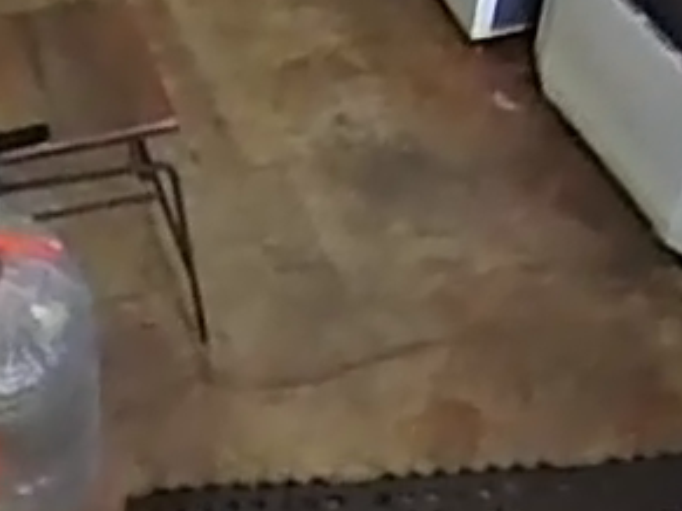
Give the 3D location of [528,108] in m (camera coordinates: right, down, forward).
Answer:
(0.337, -0.269, 2.802)

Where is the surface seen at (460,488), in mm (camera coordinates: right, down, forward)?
(164, 330, 2080)

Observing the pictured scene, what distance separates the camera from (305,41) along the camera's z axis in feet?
9.568

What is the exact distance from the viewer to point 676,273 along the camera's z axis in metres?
2.429

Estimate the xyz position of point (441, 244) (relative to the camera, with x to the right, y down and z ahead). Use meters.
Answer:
(0.160, -0.015, 2.453)

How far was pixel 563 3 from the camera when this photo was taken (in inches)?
101.57

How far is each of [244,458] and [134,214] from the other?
469mm

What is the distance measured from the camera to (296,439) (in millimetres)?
2155

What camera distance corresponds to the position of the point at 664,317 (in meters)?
2.420

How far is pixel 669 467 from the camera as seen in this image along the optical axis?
213.1cm

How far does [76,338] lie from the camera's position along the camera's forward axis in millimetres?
1767

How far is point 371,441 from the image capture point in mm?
2169

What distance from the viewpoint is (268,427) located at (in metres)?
2.160
